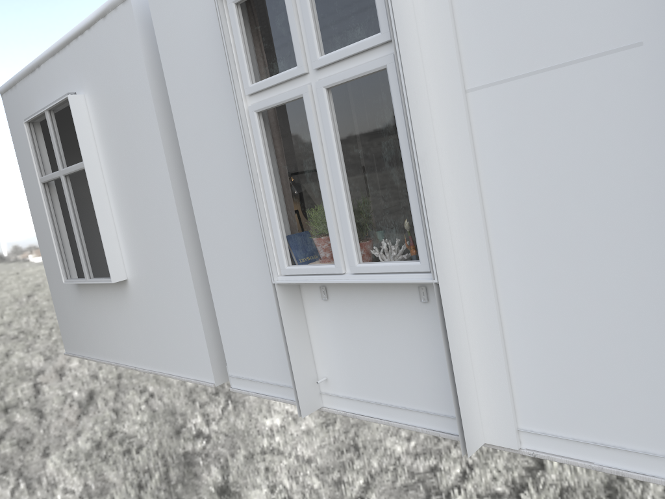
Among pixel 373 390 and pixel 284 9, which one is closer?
pixel 284 9

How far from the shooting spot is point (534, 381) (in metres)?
2.40

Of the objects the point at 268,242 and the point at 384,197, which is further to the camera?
the point at 268,242

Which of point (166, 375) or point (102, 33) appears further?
point (166, 375)

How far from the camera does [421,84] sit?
2391mm

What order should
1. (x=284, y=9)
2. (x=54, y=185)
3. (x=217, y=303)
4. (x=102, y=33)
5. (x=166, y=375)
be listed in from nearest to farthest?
(x=284, y=9)
(x=217, y=303)
(x=102, y=33)
(x=166, y=375)
(x=54, y=185)

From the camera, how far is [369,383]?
121 inches

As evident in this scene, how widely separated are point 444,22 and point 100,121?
3.15 metres

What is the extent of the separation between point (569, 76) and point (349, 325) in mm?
1640

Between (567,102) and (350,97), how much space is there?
0.94m

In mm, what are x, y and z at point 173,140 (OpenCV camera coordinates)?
(-1114, -750, 4024)

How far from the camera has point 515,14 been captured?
2.13 meters

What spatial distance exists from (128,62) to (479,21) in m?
2.73

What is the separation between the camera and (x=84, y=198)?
6.37 m

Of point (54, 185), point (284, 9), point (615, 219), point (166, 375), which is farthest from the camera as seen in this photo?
point (54, 185)

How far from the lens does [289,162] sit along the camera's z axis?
296cm

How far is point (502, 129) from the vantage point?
7.41ft

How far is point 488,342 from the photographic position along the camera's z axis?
2.48 metres

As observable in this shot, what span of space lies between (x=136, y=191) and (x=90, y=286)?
1457 mm

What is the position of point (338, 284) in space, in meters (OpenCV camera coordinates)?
(0.03, 0.18, 2.86)

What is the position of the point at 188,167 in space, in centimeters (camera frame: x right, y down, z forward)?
(-95, -53, 381)

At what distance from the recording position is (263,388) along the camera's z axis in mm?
3763

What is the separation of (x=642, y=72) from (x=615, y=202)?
439mm
